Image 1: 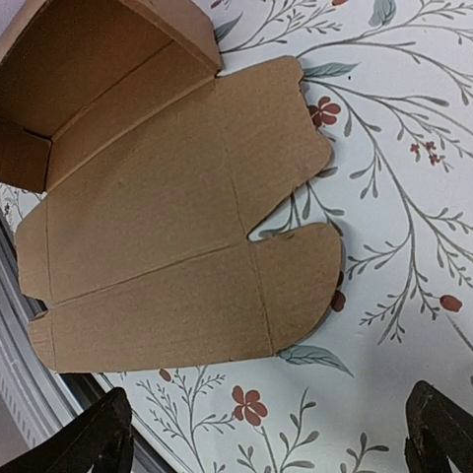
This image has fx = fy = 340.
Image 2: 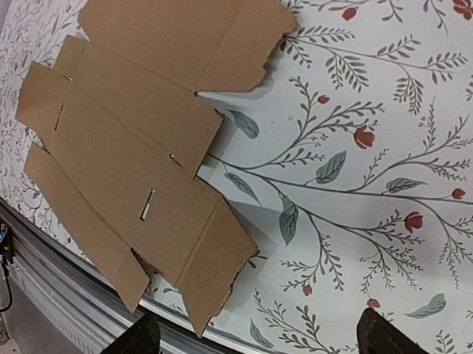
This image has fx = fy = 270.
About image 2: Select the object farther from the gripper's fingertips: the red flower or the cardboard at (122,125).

the cardboard

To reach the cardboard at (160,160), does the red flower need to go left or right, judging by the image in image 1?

left

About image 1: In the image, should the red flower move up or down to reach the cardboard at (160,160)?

up

